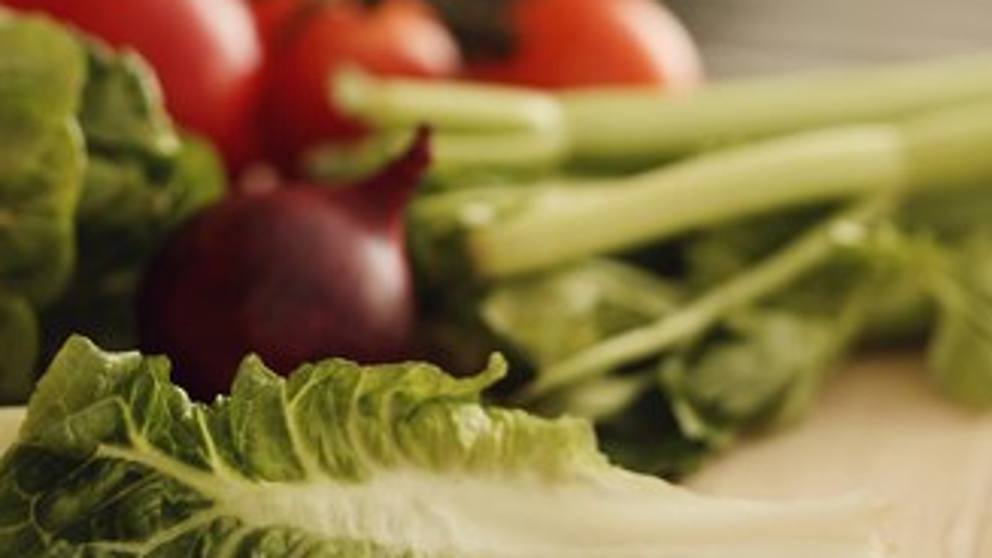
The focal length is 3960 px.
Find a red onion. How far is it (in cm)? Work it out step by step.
Position in the image: (286, 277)
Edge pixels: (141, 335), (401, 231)
Span in the image = sqrt((401 - 141)^2 + (335 - 231)^2) = 280 px
Actual span: about 6.3 cm
Distance = focal length * actual span / span in the image = 3960 * 6.3 / 280 = 89.1 cm
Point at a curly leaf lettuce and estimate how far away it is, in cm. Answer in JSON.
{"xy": [338, 532], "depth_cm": 82.9}
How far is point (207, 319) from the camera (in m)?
0.888
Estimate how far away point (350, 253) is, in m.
0.895
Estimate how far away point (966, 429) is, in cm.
94.7
